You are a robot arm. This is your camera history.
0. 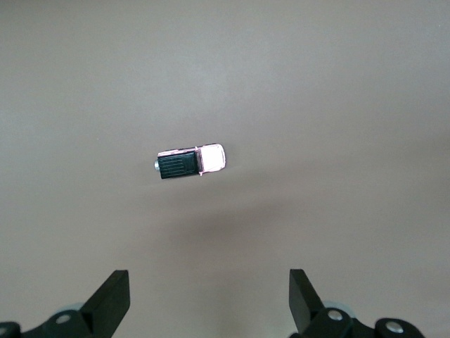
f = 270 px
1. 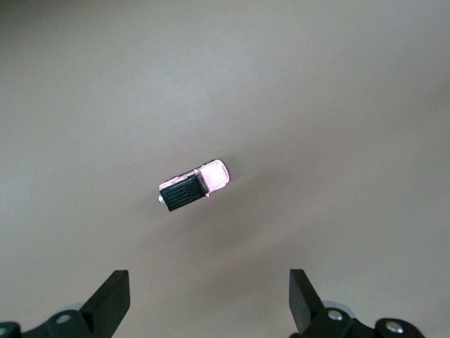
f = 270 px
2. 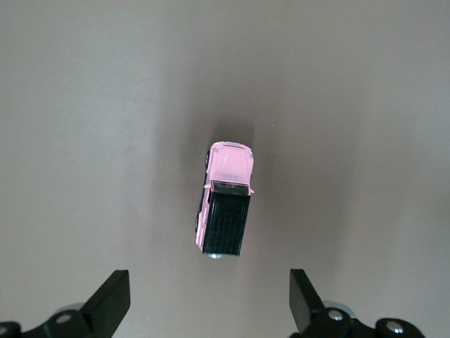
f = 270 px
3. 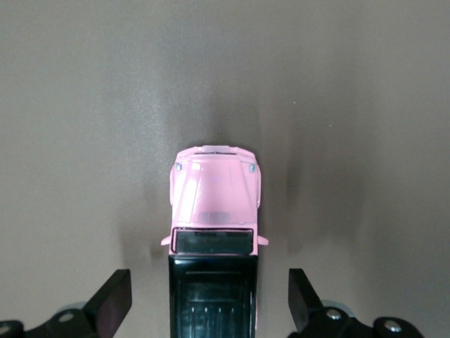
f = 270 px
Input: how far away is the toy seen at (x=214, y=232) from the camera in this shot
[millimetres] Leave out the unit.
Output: 139
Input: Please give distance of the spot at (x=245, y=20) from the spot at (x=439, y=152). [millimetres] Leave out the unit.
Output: 144
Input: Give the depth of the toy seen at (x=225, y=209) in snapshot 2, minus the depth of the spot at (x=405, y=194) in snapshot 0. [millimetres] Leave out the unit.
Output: -274
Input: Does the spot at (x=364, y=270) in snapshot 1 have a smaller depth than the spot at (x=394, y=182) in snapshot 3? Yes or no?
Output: No
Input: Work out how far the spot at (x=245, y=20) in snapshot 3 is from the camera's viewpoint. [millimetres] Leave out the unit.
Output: 156
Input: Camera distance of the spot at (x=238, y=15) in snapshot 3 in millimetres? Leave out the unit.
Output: 156
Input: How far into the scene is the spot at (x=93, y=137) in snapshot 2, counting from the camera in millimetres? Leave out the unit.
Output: 289
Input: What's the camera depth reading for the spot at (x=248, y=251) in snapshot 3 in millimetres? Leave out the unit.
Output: 133
